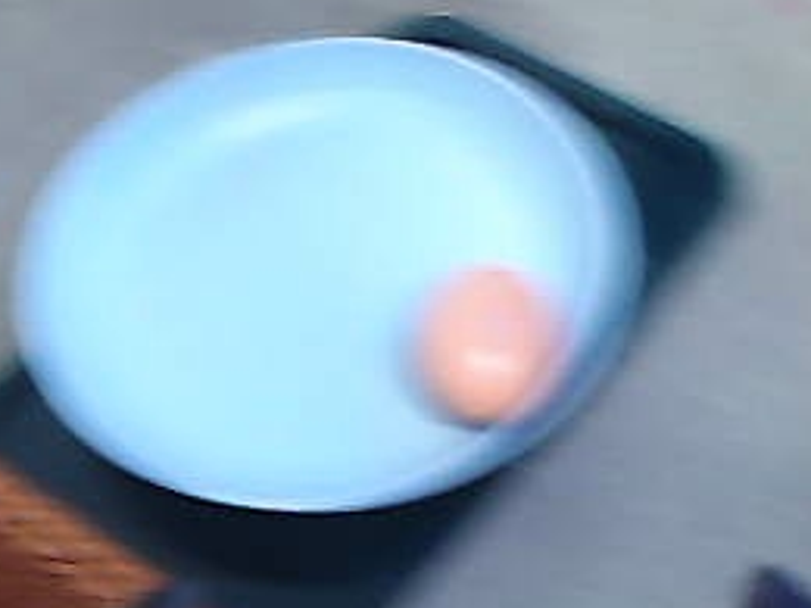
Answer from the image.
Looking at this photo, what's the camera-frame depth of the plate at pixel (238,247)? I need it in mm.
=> 516
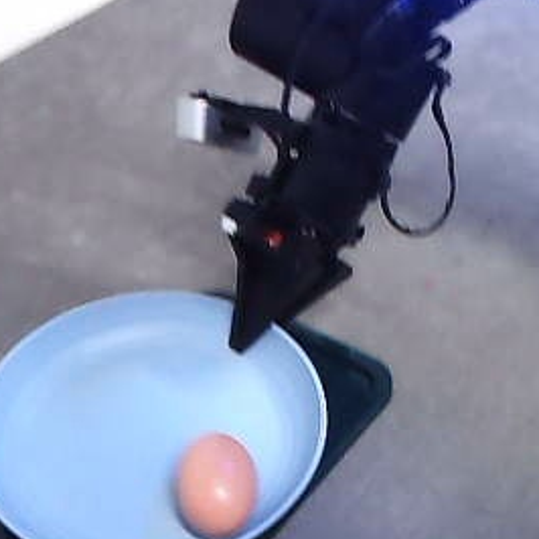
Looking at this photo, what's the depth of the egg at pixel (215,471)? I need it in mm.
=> 502
